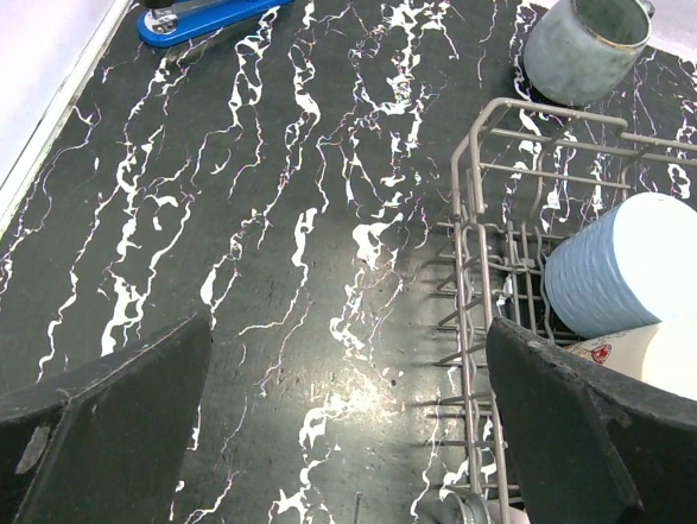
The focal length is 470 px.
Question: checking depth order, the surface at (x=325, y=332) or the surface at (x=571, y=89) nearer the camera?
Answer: the surface at (x=325, y=332)

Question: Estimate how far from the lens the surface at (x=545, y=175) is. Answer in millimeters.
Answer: 426 millimetres

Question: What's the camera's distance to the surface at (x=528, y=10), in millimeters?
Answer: 521 millimetres

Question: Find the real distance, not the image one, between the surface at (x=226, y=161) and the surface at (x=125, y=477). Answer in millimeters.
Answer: 321 millimetres

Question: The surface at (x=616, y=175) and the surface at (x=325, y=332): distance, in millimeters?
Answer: 337 millimetres

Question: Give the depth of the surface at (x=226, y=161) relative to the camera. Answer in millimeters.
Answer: 383 millimetres

